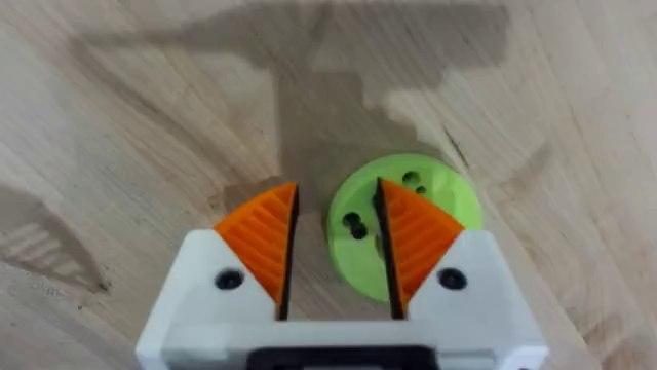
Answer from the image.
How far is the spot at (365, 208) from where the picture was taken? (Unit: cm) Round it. 20 cm
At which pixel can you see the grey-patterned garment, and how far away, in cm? I'd need a view that shows the grey-patterned garment, and this one doesn't.
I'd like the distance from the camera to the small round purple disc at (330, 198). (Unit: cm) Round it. I can't spot any small round purple disc.
